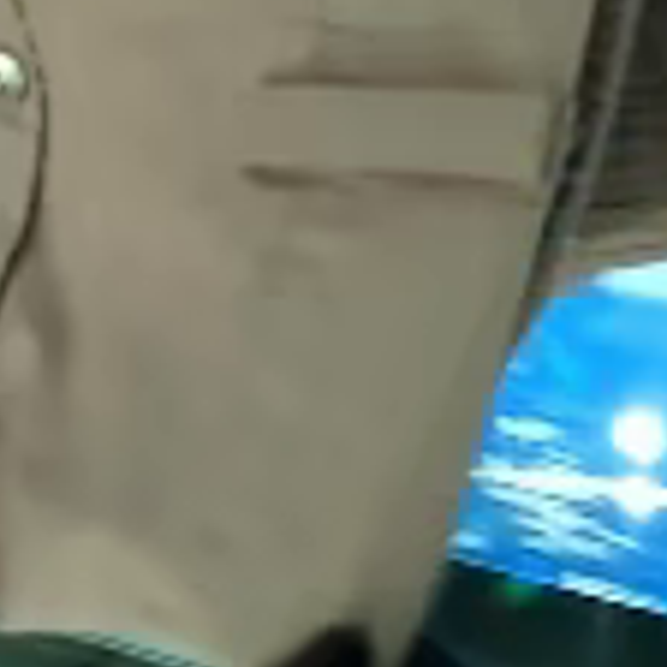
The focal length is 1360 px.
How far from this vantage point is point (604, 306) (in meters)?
0.273

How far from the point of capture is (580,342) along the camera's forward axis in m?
0.279

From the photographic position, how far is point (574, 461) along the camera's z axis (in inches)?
11.45

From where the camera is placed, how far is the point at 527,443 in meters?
0.294
